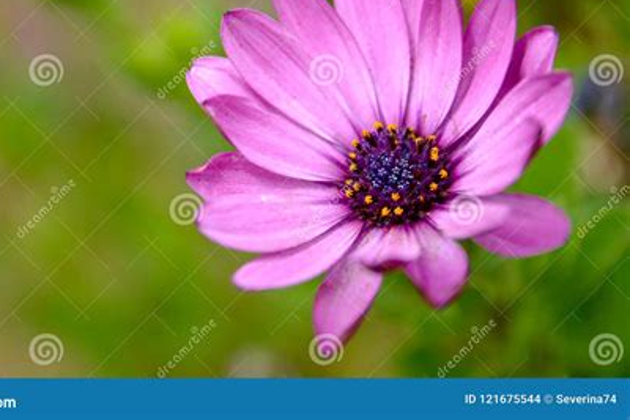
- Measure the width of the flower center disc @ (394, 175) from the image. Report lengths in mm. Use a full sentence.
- Edge to edge, the flower center disc @ (394, 175) spans 14 mm.
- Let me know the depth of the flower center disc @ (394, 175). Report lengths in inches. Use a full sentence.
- The distance between the lens and the flower center disc @ (394, 175) is 8.8 in.
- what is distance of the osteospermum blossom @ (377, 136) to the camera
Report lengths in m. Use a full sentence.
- The estimated depth of the osteospermum blossom @ (377, 136) from the camera is 0.227 m.
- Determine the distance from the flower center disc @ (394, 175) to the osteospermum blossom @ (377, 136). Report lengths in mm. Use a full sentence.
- Going straight from the flower center disc @ (394, 175) to the osteospermum blossom @ (377, 136) covers 6 mm.
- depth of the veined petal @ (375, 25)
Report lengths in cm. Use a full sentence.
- The z-distance from the camera to the veined petal @ (375, 25) is 21.5 cm.
